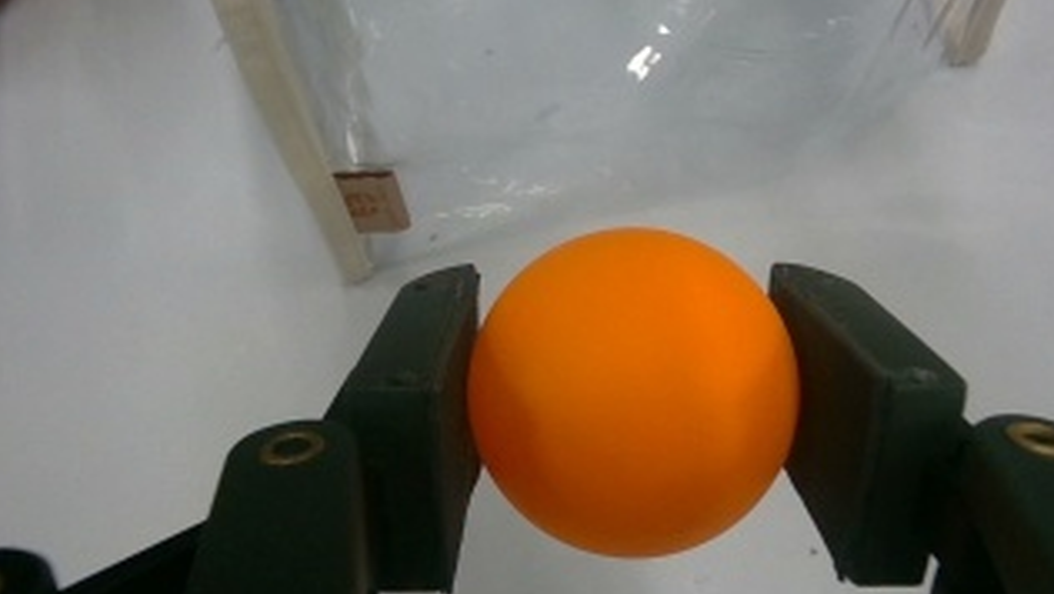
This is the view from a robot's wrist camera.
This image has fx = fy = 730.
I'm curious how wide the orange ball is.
4.1 cm
